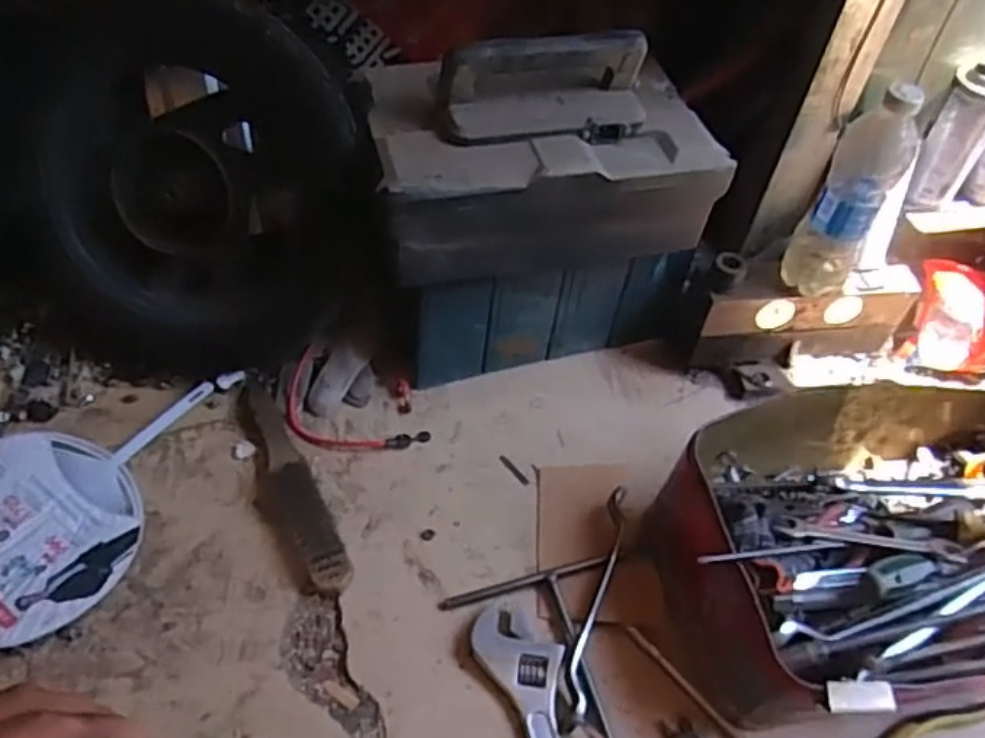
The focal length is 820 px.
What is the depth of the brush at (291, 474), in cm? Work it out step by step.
Edge pixels: (246, 385), (343, 591)
Actual size across the view ≈ 22.0 cm
Size in the image = √((343 − 246)² + (591 − 385)²) = 228 px
Distance = focal length × actual size ÷ size in the image = 820 × 22.0 ÷ 228 = 79.1 cm
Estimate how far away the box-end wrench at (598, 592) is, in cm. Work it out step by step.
Edge pixels: (618, 486), (566, 730)
Actual size across the view ≈ 21.9 cm
Size in the image = √((618 − 566)² + (730 − 486)²) = 249 px
Distance = focal length × actual size ÷ size in the image = 820 × 21.9 ÷ 249 = 72.1 cm
